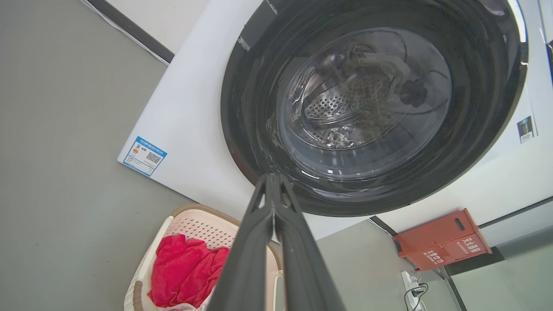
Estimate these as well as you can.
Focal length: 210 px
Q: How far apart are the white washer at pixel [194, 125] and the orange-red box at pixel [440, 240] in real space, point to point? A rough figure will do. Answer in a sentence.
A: That's roughly 201 centimetres.
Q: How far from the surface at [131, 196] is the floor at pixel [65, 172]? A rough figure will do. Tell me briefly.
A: Estimated: 14 centimetres.
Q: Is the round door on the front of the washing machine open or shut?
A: The washing machine's round door is shut.
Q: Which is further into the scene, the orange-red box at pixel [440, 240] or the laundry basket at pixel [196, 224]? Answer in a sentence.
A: The orange-red box is more distant.
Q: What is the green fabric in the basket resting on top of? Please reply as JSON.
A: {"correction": "The fabric in the basket is red or pinkish-red, not green", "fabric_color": "red"}
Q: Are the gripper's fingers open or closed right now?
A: The gripper looks closed, with its fingers together at the tips.
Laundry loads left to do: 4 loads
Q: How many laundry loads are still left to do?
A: 4 loads
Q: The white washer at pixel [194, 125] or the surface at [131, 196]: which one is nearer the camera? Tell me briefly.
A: Going with the white washer at pixel [194, 125].
